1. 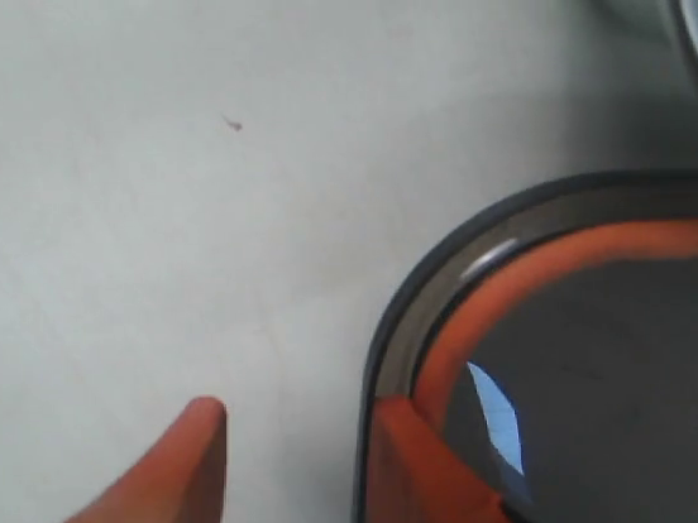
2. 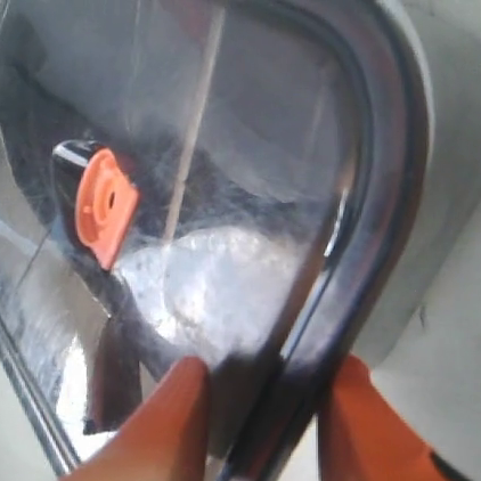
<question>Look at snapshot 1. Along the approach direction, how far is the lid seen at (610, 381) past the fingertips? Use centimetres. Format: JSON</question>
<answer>{"estimate_cm": 3.3}</answer>
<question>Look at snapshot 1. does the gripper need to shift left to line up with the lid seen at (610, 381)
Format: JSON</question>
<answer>{"estimate": false}</answer>
